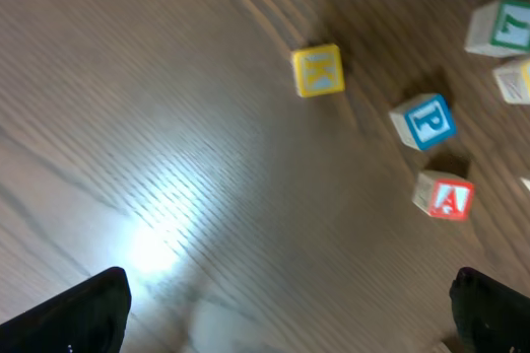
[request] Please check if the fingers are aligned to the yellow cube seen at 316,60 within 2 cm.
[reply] no
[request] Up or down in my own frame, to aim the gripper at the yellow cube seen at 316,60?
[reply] up
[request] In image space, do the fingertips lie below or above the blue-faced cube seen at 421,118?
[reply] below
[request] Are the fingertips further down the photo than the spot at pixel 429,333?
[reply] no
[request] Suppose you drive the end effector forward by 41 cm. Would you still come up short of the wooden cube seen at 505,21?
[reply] no
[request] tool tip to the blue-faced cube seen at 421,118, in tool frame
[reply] right by 9.4 cm, up by 0.5 cm, forward by 15.1 cm
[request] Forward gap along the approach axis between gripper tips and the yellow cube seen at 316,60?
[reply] 15.8 cm
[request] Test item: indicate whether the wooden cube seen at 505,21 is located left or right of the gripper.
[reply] right
